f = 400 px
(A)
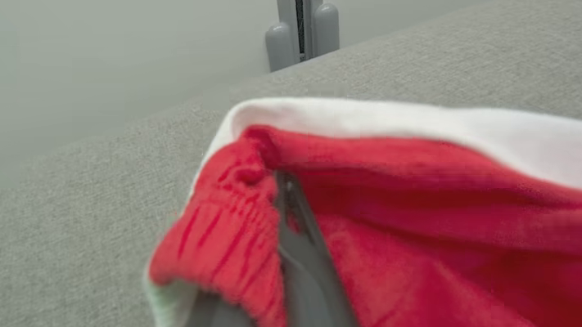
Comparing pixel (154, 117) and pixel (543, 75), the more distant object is pixel (154, 117).
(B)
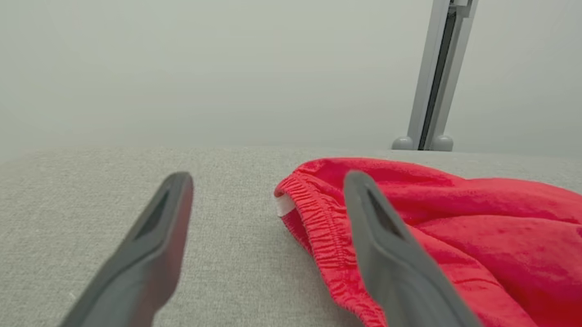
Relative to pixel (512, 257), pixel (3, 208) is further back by 9.8 centimetres.
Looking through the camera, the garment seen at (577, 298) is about 22.5 centimetres away.
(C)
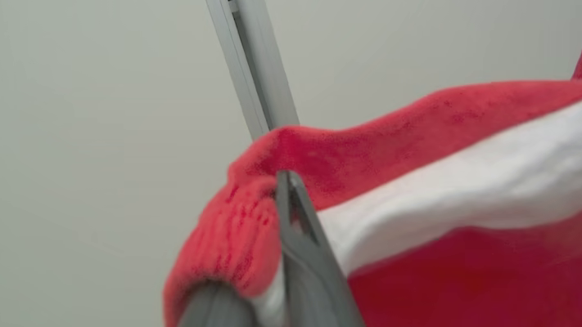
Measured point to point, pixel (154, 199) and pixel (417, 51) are 50.8 centimetres apart.
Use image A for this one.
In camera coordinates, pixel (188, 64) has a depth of 57.0 centimetres.
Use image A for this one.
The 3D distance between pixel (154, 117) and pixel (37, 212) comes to 9.2 centimetres.
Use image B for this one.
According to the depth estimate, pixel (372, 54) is 75.4 centimetres from the camera.
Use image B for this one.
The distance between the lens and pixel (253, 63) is 76.1 centimetres.
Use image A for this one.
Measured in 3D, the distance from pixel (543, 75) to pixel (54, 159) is 28.3 centimetres.
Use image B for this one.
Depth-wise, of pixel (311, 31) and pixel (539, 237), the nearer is pixel (539, 237).
